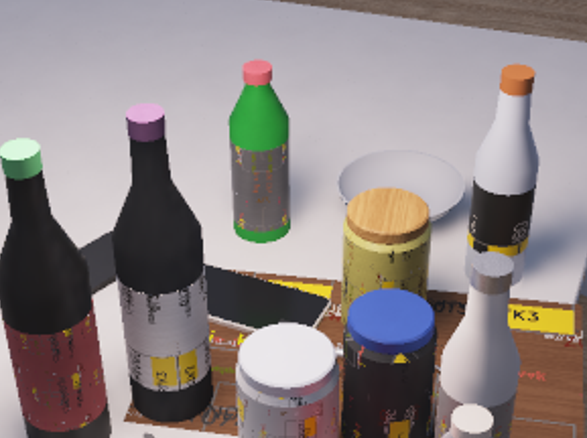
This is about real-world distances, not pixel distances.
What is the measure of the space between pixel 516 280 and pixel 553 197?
0.555ft

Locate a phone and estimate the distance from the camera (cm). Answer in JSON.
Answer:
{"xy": [258, 303], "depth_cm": 118.7}

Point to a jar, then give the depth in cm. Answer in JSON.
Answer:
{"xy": [384, 244], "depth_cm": 107.4}

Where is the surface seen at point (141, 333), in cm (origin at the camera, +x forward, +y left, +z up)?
(100.2, 13.1, -9.8)

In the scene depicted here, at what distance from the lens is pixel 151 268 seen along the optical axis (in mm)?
957

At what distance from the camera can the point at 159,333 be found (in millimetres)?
997

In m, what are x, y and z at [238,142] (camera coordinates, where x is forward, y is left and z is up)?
(1.221, 0.057, 0.078)

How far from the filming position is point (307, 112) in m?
1.51

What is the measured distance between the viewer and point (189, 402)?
1051 millimetres

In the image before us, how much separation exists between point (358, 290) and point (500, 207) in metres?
0.17

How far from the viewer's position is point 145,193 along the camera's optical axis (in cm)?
94.1

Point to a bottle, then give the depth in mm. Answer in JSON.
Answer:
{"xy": [261, 159], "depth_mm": 1224}

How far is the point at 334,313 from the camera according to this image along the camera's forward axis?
3.890 ft

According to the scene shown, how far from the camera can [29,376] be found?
96.3 centimetres

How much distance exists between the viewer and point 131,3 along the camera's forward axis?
1792 mm
